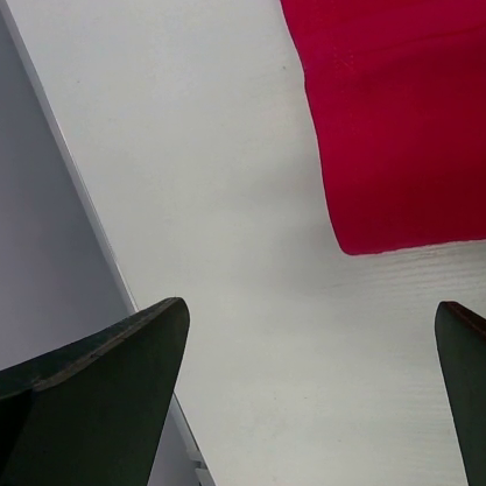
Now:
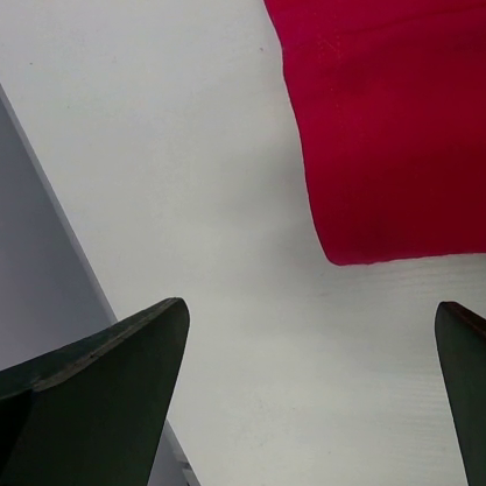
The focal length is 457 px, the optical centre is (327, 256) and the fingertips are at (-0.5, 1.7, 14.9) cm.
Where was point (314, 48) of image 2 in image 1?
[331, 67]
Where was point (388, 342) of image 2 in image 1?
[394, 331]
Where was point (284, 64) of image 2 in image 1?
[306, 81]
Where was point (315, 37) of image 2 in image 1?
[332, 58]
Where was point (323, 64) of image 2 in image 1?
[339, 80]
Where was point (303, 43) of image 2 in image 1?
[322, 62]
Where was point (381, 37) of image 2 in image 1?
[389, 57]
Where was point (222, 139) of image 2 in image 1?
[248, 146]
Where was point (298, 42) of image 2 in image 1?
[318, 62]
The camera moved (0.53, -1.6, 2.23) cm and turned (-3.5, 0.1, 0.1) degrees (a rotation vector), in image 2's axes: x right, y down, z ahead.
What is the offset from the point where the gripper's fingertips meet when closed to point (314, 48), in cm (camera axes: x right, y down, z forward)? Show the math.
Match in image 1: (331, 67)
Lens distortion: small
With the camera's turn undone = (331, 67) rotated by (3.5, -0.1, -0.1) degrees = (330, 33)
Shift in x = 330 - 314 = 16 px
Pixels from centre = 330 - 327 = 3 px
Depth = (focal length × move right - pixels from centre × move ahead) / shift = (457 × 0.53 - 3 × 2.23) / 16 = (242.21 - 6.69) / 16 = 235.52 / 16 = 14.7 cm
Right of the camera = (x - centre x) × depth / focal length = (314 - 327) × 14.7 / 457 = -0.4 cm
Down from the camera = (y - centre y) × depth / focal length = (48 - 256) × 14.7 / 457 = -6.7 cm
From the fingertips = (right, down, depth) - fingertips = (-0.4, -6.7, 14.7) - (-0.5, 1.7, 14.9) = (0.1, -8.4, -0.2) cm
Between the fingers? no
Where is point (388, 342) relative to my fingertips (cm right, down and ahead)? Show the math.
Match in image 1: (394, 331)
Lens distortion: small
With the camera's turn undone = (394, 331) rotated by (3.5, -0.1, -0.1) degrees = (393, 302)
Shift in y = 302 - 342 = -40 px
Pixels from centre = 302 - 256 = 46 px
Depth = (focal length × move down - pixels from centre × move ahead) / shift = (457 × (-1.6) - 46 × 2.23) / (-40) = (-731.2 - 102.58) / (-40) = -833.78 / (-40) = 20.8 cm
Right of the camera = (x - centre x) × depth / focal length = (388 - 327) × 20.8 / 457 = 2.8 cm
Down from the camera = (y - centre y) × depth / focal length = (342 - 256) × 20.8 / 457 = 3.9 cm
From the fingertips = (right, down, depth) - fingertips = (2.8, 3.9, 20.8) - (-0.5, 1.7, 14.9) = (3.3, 2.2, 5.9) cm
Between the fingers? no
